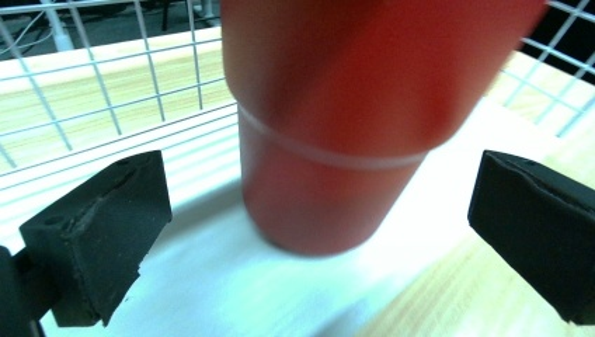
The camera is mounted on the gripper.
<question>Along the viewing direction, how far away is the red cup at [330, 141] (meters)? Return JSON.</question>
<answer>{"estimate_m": 0.081}</answer>
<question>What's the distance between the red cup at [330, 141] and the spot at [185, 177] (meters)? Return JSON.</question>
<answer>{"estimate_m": 0.108}</answer>
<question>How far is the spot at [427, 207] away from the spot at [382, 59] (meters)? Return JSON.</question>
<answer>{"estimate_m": 0.134}</answer>
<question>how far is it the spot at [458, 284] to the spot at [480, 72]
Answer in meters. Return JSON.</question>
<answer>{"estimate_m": 0.119}</answer>
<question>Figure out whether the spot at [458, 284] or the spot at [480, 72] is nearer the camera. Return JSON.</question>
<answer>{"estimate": "spot at [480, 72]"}</answer>
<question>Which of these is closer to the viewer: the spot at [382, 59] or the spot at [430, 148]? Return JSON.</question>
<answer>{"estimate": "spot at [382, 59]"}</answer>
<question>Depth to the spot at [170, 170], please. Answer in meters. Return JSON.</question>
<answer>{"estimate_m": 0.166}</answer>
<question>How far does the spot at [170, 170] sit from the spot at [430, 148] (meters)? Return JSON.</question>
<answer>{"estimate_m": 0.134}</answer>
